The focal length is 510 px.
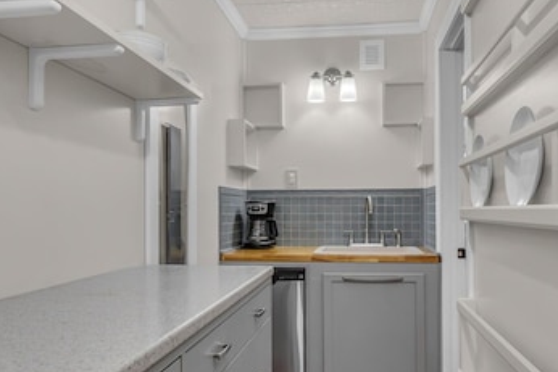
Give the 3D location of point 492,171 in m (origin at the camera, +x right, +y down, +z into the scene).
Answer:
(0.63, -0.04, 1.53)

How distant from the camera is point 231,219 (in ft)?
10.9

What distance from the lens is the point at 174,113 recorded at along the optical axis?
7.94 feet

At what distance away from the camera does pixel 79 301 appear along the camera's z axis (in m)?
1.17

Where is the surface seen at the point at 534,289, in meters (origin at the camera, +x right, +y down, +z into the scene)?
(0.58, 0.24, 1.16)

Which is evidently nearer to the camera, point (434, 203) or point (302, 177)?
point (434, 203)

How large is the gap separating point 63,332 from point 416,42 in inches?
131

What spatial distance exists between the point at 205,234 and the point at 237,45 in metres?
1.54

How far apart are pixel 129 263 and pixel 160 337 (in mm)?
1079

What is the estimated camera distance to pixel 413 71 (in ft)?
12.0

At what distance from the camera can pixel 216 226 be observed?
9.88 feet

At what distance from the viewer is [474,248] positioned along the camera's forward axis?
5.60ft

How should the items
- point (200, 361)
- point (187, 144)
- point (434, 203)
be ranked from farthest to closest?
point (434, 203)
point (187, 144)
point (200, 361)

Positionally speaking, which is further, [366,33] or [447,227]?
[366,33]

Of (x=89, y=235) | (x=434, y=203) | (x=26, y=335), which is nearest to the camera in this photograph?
(x=26, y=335)

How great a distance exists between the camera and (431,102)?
3235mm

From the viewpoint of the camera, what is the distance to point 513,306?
1.31 m

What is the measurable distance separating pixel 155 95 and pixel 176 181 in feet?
1.90

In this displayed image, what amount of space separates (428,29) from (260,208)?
1639 millimetres

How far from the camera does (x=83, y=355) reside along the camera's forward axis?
2.45ft

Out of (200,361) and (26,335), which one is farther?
(200,361)

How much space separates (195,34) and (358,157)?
60.0 inches

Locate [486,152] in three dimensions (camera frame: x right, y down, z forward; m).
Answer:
(0.53, -0.08, 1.31)
